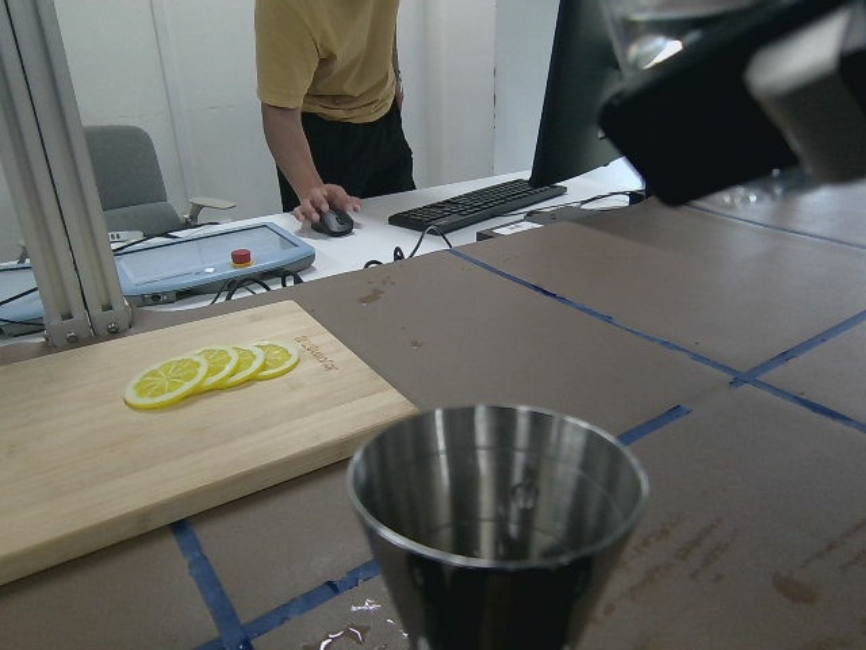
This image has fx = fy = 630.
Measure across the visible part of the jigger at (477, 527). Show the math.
Actual size ≈ 4.1 cm
Edge pixels: (364, 527), (633, 527)
Size in pixels = 633 − 364 = 269 px
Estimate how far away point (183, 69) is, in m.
2.270
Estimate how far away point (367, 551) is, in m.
0.327
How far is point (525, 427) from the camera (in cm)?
13.3
